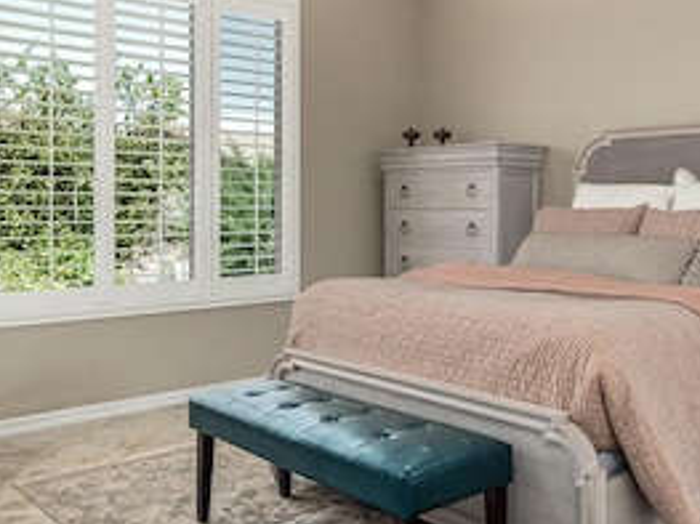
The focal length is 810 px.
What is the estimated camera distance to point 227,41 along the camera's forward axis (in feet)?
15.3

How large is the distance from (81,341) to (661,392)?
3.03 metres

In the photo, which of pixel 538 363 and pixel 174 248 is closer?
pixel 538 363

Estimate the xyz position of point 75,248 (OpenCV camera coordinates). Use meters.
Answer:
(-1.37, -0.08, 4.19)

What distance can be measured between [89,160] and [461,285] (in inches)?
82.4

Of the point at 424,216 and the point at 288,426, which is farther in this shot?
the point at 424,216

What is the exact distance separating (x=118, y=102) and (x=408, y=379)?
2424mm

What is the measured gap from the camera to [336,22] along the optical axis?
5.14 m

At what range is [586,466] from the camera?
6.90 feet

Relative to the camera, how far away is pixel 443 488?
2061 millimetres

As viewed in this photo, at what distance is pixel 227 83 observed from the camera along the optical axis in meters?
4.67

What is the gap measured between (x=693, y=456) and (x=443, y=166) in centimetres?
286

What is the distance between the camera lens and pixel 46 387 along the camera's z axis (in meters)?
4.18

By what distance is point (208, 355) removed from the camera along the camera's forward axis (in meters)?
4.75

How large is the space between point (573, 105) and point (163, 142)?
235 centimetres

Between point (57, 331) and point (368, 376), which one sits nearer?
point (368, 376)

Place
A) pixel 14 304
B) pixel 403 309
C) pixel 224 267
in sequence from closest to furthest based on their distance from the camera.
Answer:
pixel 403 309
pixel 14 304
pixel 224 267

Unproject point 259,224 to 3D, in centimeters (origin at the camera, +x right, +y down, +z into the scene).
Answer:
(-53, -23, 487)

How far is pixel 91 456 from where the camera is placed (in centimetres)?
371

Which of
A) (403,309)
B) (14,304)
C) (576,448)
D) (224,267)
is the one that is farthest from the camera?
(224,267)

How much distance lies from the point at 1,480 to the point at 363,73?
3.19 meters

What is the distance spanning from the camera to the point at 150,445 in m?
3.84

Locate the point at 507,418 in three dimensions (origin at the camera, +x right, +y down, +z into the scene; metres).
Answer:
(0.45, 0.44, 2.32)
